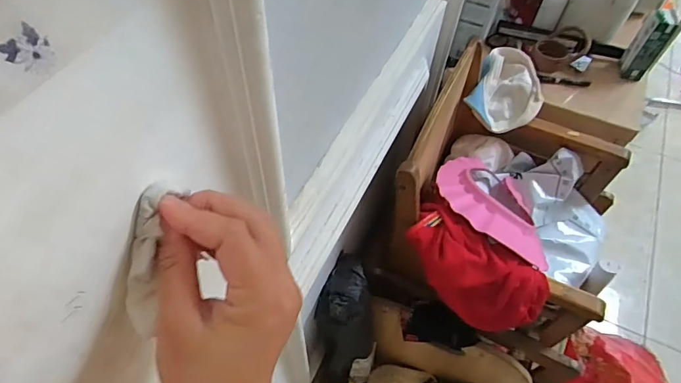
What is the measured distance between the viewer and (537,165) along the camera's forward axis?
94.9 cm

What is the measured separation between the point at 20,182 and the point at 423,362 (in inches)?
33.49

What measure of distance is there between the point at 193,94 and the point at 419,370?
2.758 ft

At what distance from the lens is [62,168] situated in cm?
15.0

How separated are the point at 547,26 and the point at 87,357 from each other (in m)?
1.105

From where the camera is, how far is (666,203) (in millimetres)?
2258

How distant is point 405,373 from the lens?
0.910 m

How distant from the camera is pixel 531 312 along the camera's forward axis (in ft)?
2.238

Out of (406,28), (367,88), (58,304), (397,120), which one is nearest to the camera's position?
(58,304)

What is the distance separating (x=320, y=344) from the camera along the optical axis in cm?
89.6

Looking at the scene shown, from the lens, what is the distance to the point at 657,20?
0.883 meters

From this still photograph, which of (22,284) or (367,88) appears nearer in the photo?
(22,284)

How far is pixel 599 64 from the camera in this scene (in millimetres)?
1050

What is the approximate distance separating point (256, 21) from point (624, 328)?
1668 millimetres

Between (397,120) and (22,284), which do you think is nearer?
(22,284)

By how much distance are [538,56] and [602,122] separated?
204mm

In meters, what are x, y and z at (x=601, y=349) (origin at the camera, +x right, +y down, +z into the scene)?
(0.698, 0.424, 1.183)

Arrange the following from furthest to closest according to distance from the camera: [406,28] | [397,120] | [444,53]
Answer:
[444,53] > [397,120] > [406,28]

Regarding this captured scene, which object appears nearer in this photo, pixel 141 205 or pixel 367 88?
pixel 141 205

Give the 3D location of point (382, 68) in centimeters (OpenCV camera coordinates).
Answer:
(4.9, -14.6, 52.0)

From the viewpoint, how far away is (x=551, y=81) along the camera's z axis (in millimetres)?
961

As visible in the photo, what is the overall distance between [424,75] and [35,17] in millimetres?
675

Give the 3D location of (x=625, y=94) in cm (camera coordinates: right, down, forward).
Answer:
(63.2, -21.6, 98.9)
